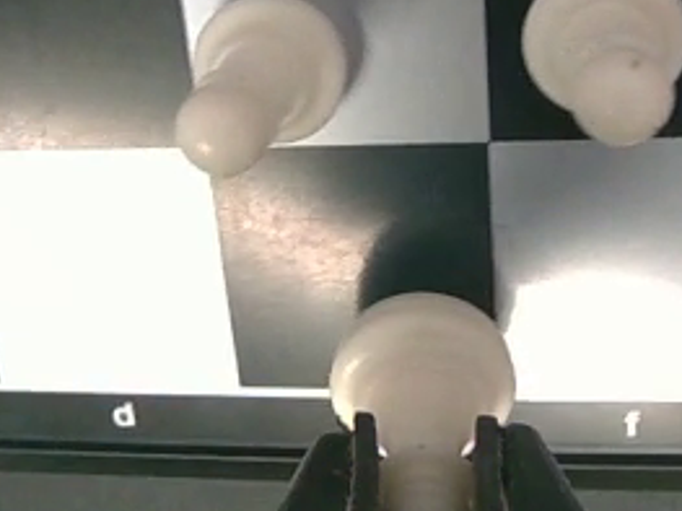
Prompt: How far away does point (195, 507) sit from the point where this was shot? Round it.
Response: 16cm

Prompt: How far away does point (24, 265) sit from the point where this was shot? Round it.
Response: 12cm

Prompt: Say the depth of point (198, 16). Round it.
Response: 11cm

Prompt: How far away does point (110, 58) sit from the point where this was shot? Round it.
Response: 11cm

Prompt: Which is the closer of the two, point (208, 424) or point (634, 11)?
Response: point (634, 11)

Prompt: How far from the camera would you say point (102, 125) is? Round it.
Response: 11cm

